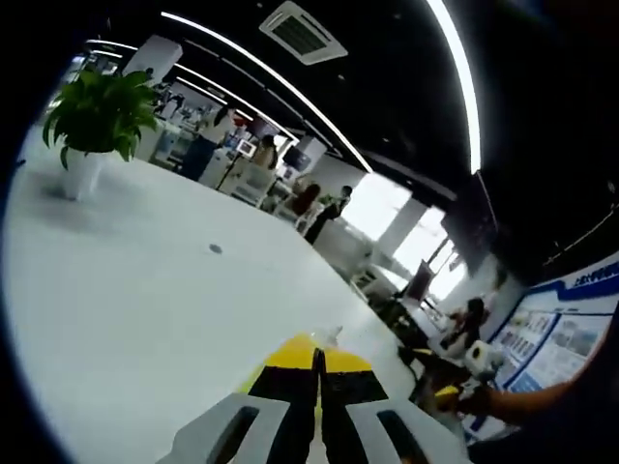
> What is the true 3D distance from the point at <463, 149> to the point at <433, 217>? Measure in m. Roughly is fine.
About 2.4 m
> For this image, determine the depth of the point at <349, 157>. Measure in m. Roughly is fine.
About 6.0 m
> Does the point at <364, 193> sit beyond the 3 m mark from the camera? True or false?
True
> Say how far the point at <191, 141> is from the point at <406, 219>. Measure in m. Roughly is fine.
About 4.8 m
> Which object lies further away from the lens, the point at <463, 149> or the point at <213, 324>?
The point at <463, 149>
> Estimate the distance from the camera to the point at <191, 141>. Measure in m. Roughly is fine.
About 2.2 m
